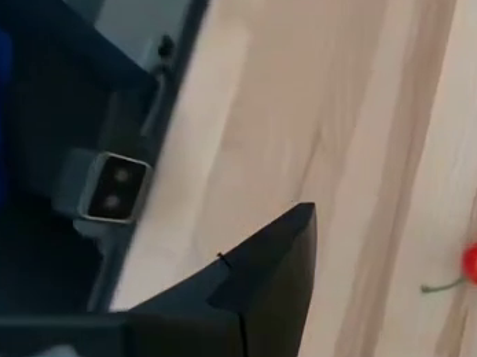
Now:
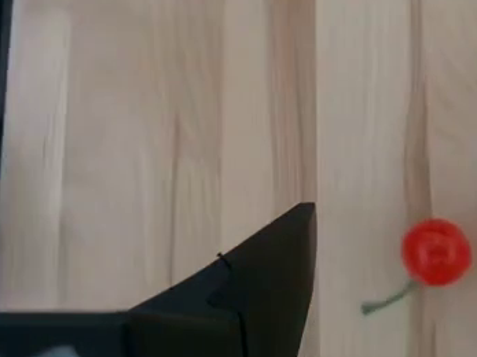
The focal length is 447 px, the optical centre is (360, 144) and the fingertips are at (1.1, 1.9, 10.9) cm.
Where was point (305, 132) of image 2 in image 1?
[410, 162]
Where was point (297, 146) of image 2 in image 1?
[402, 170]
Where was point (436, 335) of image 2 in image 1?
[467, 318]
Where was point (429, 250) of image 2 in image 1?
out of view
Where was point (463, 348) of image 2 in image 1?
out of view
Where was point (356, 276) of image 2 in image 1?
[422, 265]
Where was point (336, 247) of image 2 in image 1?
[413, 244]
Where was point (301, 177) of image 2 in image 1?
[400, 192]
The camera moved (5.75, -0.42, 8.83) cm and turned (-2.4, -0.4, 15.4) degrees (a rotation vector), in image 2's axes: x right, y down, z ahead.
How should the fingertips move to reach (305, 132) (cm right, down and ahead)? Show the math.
Same point in image 1: (410, 162)
Lens distortion: small
With the camera's turn undone = (410, 162) rotated by (2.4, 0.4, -15.4) degrees = (414, 129)
Disparity in x = 414 − 305 = 109 px
Pixels from centre = 414 − 360 = 54 px
Depth = (focal length × move right − pixels from centre × move ahead) ÷ disparity = (447 × 5.75 − 54 × 8.83) ÷ 109 = (2570.25 − 476.82) ÷ 109 = 2093.43 ÷ 109 = 19.2 cm
Right of the camera = (x − centre x) × depth ÷ focal length = (305 − 360) × 19.2 ÷ 447 = -2.4 cm
Down from the camera = (y − centre y) × depth ÷ focal length = (132 − 144) × 19.2 ÷ 447 = -0.5 cm
From the fingertips = (right, down, depth) − fingertips = (-2.4, -0.5, 19.2) − (1.1, 1.9, 10.9) = (-3.5, -2.4, 8.3) cm
Would the fingertips close on that exact spot? no
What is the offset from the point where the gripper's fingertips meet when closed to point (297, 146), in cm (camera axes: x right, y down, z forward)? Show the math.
Same point in image 1: (402, 170)
Lens distortion: small
With the camera's turn undone = (402, 170) rotated by (2.4, 0.4, -15.4) degrees = (408, 139)
Disparity in x = 408 − 297 = 111 px
Pixels from centre = 408 − 360 = 48 px
Depth = (focal length × move right − pixels from centre × move ahead) ÷ disparity = (447 × 5.75 − 48 × 8.83) ÷ 111 = (2570.25 − 423.84) ÷ 111 = 2146.41 ÷ 111 = 19.3 cm
Right of the camera = (x − centre x) × depth ÷ focal length = (297 − 360) × 19.3 ÷ 447 = -2.7 cm
Down from the camera = (y − centre y) × depth ÷ focal length = (146 − 144) × 19.3 ÷ 447 = 0.1 cm
From the fingertips = (right, down, depth) − fingertips = (-2.7, 0.1, 19.3) − (1.1, 1.9, 10.9) = (-3.8, -1.8, 8.4) cm
Would the fingertips close on that exact spot? no
